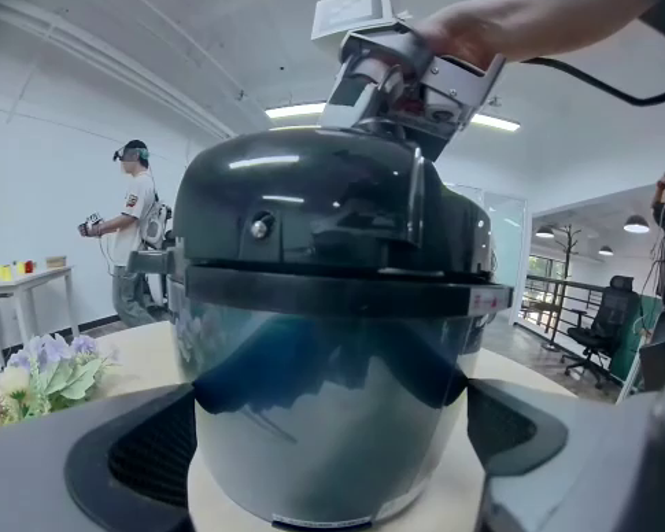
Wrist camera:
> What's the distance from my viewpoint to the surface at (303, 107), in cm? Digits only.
250.5
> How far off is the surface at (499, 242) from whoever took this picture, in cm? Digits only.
322.9
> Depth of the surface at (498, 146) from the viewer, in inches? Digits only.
120.2
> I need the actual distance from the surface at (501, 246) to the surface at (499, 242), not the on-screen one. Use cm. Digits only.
8.5
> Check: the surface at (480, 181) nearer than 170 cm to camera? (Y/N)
N
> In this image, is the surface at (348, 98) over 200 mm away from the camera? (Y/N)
N
